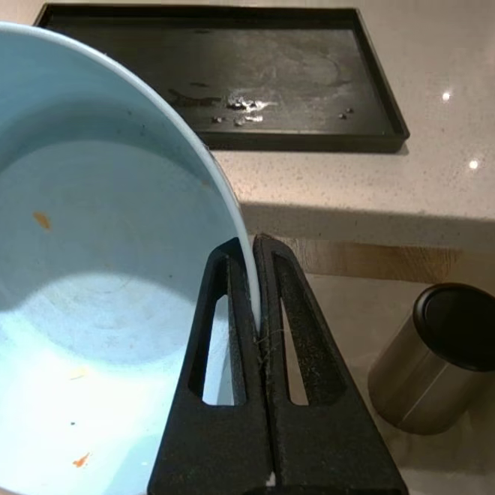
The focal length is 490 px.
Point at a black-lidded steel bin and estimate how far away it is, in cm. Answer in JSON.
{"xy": [442, 360], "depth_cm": 91.5}
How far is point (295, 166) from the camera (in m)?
0.41
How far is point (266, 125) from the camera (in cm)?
44.3
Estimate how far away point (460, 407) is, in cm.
102.6
